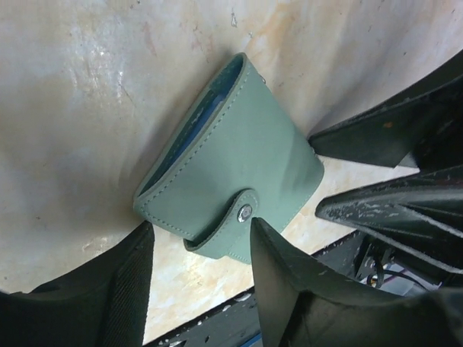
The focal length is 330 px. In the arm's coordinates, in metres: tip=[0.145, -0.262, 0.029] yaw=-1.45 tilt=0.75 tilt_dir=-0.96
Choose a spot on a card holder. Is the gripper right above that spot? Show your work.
Card holder: at (237, 170)
Spot straight below the gripper: (198, 221)
Error right in the image ≈ 0.021 m
Error up in the image ≈ 0.021 m
Image right, in the arm's axes = (cos(yaw), sin(yaw)) = (cos(-1.45), sin(-1.45)) = (0.121, -0.993)
Image up, in the arm's axes = (-sin(yaw), cos(yaw)) = (0.993, 0.121)
Move = error right × image right + error up × image up = 0.021 × (0.121, -0.993) + 0.021 × (0.993, 0.121) = (0.023, -0.018) m
Goal = tip + move = (0.145, -0.262) + (0.023, -0.018) = (0.168, -0.280) m
Distance to move = √(0.023² + (-0.018)²) = 0.029 m
Lined up (within 0.02 m)? 0.029 ≥ 0.02, so no
